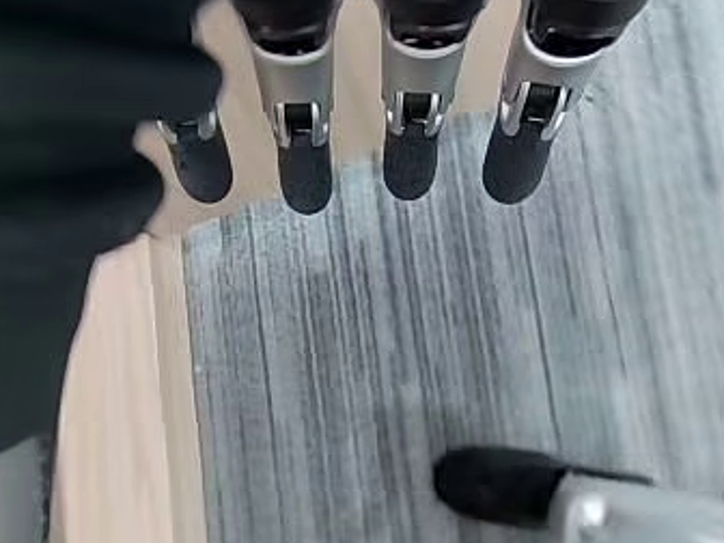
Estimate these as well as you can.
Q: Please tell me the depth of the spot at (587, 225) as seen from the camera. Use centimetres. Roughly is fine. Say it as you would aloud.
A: Sixty-four centimetres.
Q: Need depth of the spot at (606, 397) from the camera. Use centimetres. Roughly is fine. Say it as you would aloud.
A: Sixty centimetres.
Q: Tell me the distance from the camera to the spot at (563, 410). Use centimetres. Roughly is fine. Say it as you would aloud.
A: Sixty centimetres.
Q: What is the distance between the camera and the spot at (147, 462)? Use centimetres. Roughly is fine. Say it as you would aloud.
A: Fifty-eight centimetres.
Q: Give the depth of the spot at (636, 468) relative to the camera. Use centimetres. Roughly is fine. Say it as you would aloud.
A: Fifty-eight centimetres.
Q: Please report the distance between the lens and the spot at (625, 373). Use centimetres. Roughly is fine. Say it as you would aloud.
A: Sixty centimetres.
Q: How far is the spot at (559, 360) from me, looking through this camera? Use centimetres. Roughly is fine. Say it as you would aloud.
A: Sixty-one centimetres.
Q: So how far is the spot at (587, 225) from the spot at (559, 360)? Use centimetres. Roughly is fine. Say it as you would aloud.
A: Twelve centimetres.
